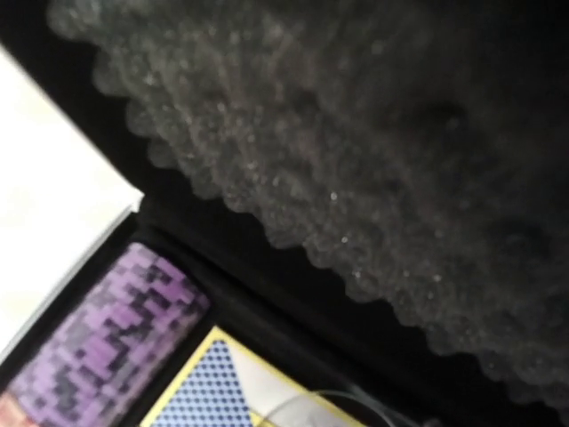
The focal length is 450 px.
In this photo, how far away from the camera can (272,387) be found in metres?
0.157

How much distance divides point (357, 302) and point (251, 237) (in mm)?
43

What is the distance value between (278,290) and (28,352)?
96mm

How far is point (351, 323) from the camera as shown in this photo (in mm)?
154

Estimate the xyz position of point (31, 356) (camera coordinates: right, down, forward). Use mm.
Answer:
(-90, 52, 148)

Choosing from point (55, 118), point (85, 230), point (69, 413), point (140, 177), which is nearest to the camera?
point (69, 413)

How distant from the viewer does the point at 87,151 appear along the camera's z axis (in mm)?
225

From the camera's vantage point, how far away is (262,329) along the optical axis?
0.157 metres

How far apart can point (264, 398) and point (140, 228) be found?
79mm

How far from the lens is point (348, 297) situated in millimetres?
153

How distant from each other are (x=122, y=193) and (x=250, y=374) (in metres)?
0.111

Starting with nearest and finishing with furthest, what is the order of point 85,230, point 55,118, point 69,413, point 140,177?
1. point 69,413
2. point 140,177
3. point 85,230
4. point 55,118

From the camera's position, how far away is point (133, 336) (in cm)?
14.6

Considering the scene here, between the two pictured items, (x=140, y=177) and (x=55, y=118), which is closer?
(x=140, y=177)

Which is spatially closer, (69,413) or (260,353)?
(69,413)

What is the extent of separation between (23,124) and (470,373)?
0.811ft

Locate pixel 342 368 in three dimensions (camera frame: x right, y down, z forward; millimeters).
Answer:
(21, 53, 150)

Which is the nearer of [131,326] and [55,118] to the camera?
[131,326]

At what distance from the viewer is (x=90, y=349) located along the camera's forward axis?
141 mm

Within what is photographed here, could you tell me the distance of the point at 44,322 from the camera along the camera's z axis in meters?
0.156

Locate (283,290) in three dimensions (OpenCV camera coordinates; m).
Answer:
(0.001, 0.027, 0.159)

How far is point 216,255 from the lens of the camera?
0.538 ft

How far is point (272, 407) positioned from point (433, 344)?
6.0 cm
